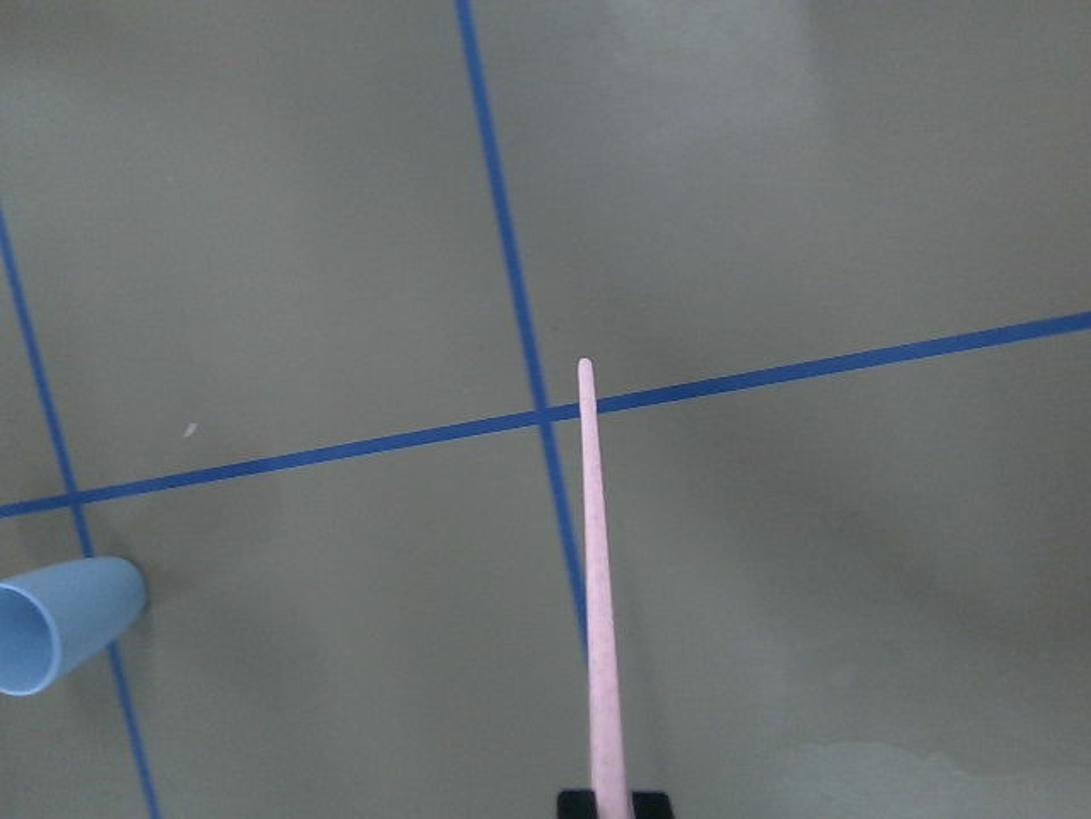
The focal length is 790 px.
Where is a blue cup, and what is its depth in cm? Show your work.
Location: (65, 609)
Edges: (51, 567), (80, 663)
Size in pixels = sqrt((80 - 51)^2 + (663 - 567)^2) = 100 px
Real size ≈ 7.1 cm
Distance from the camera = focal length * real size / size in pixels = 790 * 7.1 / 100 = 56.1 cm
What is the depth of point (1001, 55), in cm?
45.7
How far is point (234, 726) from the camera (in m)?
0.624
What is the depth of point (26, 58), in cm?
58.9
